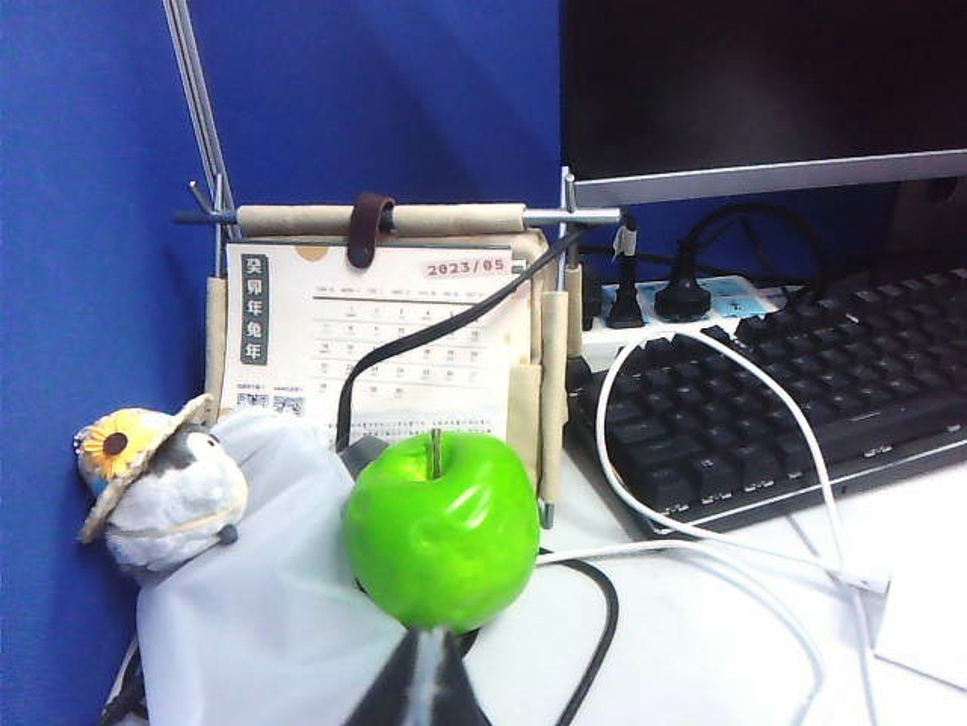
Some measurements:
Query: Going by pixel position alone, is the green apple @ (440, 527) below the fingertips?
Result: no
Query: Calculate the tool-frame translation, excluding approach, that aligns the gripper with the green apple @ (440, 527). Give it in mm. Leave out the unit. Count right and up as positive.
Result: -13, -97
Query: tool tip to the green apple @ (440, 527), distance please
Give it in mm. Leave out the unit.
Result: 162
